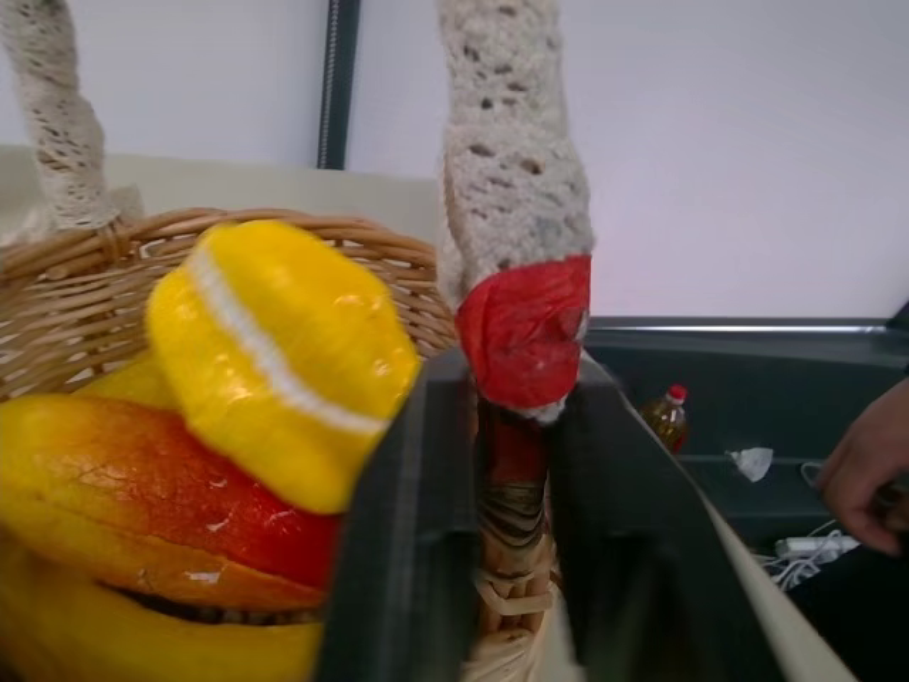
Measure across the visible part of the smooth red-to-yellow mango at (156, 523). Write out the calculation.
True span: about 4.5 cm
Opposite edges: (140, 591), (182, 421)
Span in pixels = sqrt((182 - 140)^2 + (591 - 421)^2) = 175 px
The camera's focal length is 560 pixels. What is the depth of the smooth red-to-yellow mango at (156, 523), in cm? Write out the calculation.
Depth = focal length * true span / span in pixels = 560 * 4.5 / 175 = 14.4 cm
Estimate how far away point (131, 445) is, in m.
0.153
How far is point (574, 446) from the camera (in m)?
0.063
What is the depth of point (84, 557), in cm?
14.1
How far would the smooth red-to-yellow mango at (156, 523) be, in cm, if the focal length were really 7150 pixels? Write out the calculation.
Depth = focal length * true span / span in pixels = 7150 * 4.5 / 175 = 183.9 cm
